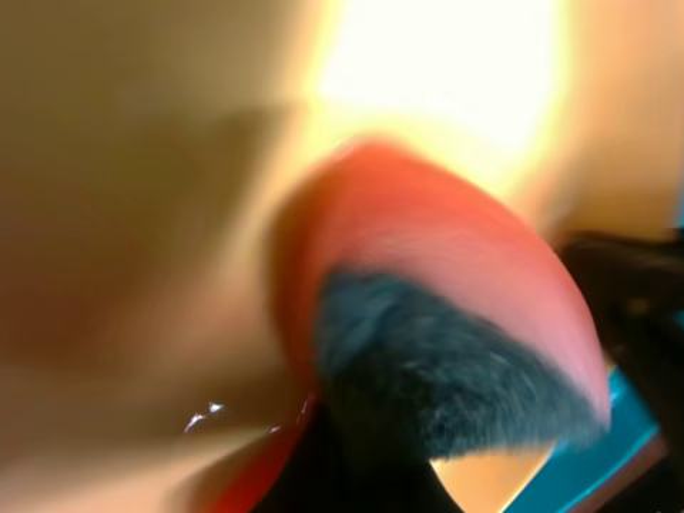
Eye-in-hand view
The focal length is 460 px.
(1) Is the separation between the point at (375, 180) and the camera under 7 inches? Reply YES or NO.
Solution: YES
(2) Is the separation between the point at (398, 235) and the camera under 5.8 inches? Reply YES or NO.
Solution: YES
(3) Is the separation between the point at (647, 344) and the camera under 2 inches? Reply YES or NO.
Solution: NO
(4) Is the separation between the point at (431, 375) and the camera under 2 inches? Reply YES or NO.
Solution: NO
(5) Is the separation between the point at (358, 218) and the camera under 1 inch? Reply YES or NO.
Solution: NO
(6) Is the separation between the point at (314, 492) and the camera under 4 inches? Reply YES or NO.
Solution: YES
